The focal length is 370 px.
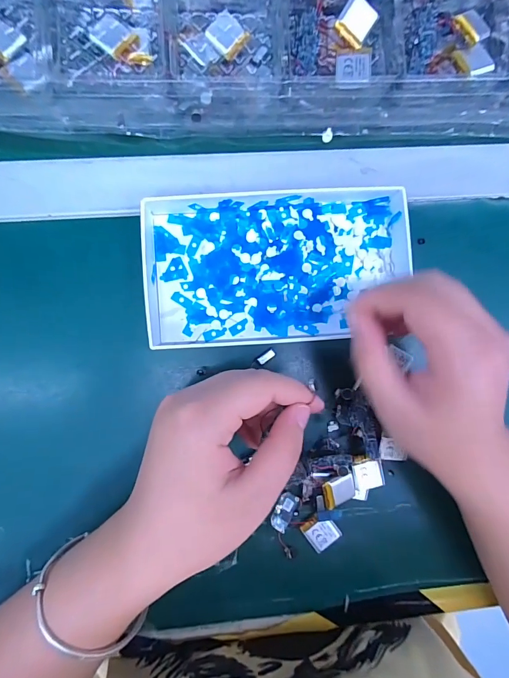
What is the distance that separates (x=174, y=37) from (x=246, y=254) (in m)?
0.137

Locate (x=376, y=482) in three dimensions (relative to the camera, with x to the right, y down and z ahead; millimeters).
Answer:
(85, 100, 260)

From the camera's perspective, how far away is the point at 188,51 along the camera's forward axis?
0.231 m

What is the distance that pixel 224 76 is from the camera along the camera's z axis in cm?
23.6

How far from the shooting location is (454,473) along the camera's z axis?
0.673 feet

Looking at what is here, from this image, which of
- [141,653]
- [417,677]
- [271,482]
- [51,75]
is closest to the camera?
[271,482]

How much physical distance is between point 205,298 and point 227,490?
0.446 ft

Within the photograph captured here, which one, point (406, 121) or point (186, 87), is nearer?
point (186, 87)

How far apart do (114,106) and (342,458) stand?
0.273 metres

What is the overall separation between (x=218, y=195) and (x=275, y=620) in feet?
0.980

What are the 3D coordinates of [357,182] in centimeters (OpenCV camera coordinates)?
(7.6, -11.5, 27.3)

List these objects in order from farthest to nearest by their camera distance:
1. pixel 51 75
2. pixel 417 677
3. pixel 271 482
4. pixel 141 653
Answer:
1. pixel 141 653
2. pixel 51 75
3. pixel 417 677
4. pixel 271 482

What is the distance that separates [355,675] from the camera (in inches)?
8.37

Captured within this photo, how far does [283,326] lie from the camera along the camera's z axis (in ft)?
0.873

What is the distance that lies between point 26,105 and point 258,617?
0.376 metres

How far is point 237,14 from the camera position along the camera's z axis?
23.6 centimetres

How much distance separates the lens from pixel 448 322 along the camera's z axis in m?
0.172

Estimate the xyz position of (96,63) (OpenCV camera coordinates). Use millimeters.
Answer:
(-97, -169, 228)

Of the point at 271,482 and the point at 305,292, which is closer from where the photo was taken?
the point at 271,482

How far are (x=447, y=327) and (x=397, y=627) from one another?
21.0cm

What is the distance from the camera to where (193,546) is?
6.94 inches

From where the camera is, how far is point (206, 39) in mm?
234

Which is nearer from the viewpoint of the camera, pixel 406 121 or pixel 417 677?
pixel 417 677
